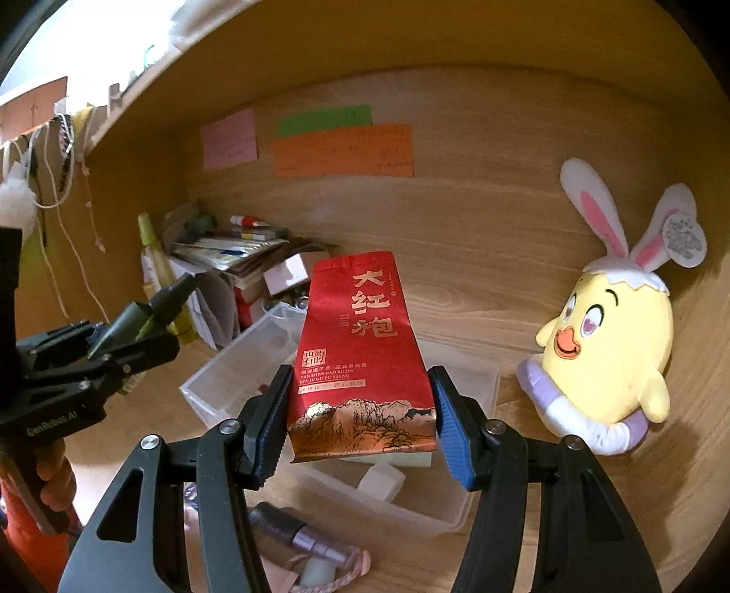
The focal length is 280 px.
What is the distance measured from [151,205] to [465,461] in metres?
0.61

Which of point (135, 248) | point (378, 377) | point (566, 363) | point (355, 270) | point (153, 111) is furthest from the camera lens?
point (135, 248)

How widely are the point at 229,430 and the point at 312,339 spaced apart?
0.211 ft

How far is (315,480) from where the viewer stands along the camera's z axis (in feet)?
0.52

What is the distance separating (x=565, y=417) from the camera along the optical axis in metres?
0.17

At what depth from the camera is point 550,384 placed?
19.6cm

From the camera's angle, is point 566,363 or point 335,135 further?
point 335,135

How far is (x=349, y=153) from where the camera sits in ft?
1.05

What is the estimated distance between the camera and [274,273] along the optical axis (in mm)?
372

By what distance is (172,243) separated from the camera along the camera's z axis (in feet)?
1.33

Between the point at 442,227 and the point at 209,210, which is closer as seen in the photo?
the point at 442,227

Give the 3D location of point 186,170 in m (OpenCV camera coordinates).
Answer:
(-0.363, -0.275, 0.459)

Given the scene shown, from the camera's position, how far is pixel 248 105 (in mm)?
332

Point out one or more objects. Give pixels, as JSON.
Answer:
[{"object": "clear plastic storage box", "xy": [438, 516]}]

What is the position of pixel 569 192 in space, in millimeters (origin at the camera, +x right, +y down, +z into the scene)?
(220, -115, 218)

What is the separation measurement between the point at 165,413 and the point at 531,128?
0.55 m

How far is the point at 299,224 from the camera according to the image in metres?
0.41
